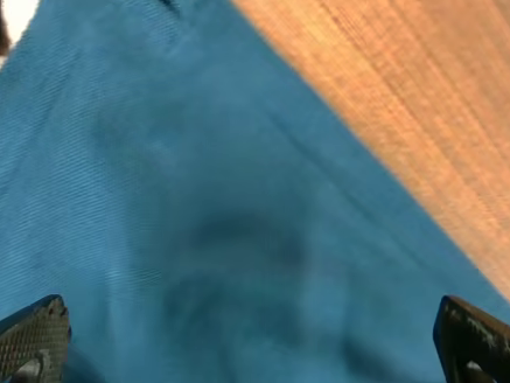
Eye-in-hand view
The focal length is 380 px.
(1) Calculate the end-effector-frame translation, excluding approach, that aligns the gripper with the cloth at (154,186).
Solution: Left 1.5 in, up 0.2 in
(2) Given the gripper's current pointing direction, how far ahead of the fingertips is the cloth at (154,186)?
Solution: 2.3 in
